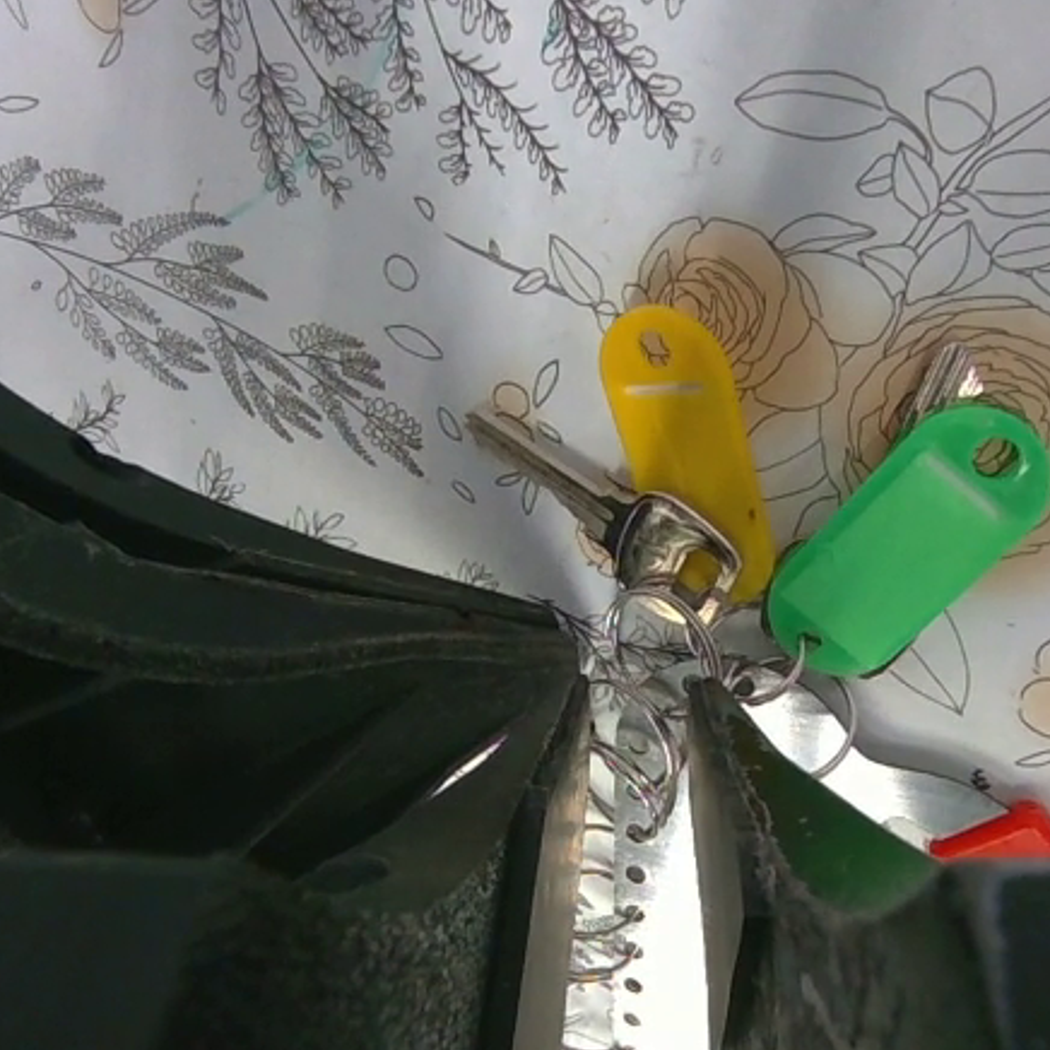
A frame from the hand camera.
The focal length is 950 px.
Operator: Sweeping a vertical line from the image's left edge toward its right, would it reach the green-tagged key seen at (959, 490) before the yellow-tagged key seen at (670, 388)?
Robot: No
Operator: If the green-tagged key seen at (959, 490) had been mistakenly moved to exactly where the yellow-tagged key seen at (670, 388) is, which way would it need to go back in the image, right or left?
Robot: Right
